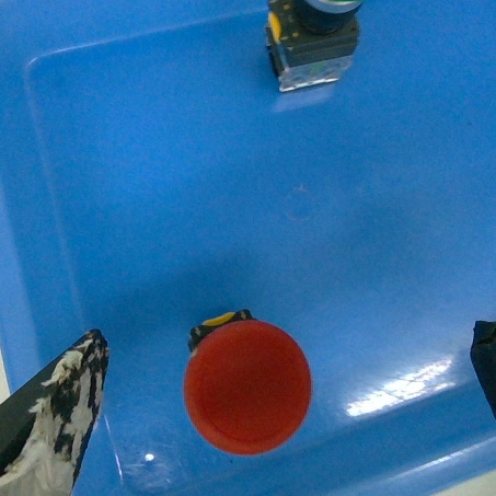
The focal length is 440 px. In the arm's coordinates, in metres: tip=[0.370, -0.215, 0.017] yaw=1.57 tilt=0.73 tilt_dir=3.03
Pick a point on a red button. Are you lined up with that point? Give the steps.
Red button: pixel (248, 384)
Spot straight below the gripper: (275, 343)
Gap right in the picture ≈ -0.009 m
Gap up in the picture ≈ -0.012 m
Picture right, in the arm's axes = (cos(yaw), sin(yaw)) = (cos(1.57), sin(1.57)) = (0.001, 1.000)
Picture up, in the arm's axes = (-sin(yaw), cos(yaw)) = (-1.000, 0.001)
Move = gap right × picture right + gap up × picture up = -0.009 × (0.001, 1.000) + (-0.012) × (-1.000, 0.001) = (0.012, -0.009) m
Goal = tip + move = (0.370, -0.215) + (0.012, -0.009) = (0.382, -0.224) m
Distance to move = √(0.012² + (-0.009)²) = 0.015 m
Lined up (within 0.02 m)? 0.015 < 0.02, so yes
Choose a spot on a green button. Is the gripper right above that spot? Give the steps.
Green button: pixel (324, 15)
Spot straight below the gripper: (275, 343)
Gap right in the picture ≈ 0.025 m
Gap up in the picture ≈ 0.123 m
Picture right, in the arm's axes = (cos(yaw), sin(yaw)) = (cos(1.57), sin(1.57)) = (0.001, 1.000)
Picture up, in the arm's axes = (-sin(yaw), cos(yaw)) = (-1.000, 0.001)
Move = gap right × picture right + gap up × picture up = 0.025 × (0.001, 1.000) + 0.123 × (-1.000, 0.001) = (-0.123, 0.025) m
Goal = tip + move = (0.370, -0.215) + (-0.123, 0.025) = (0.247, -0.190) m
Distance to move = √((-0.123)² + 0.025²) = 0.126 m
Lined up (within 0.02 m)? 0.126 ≥ 0.02, so no
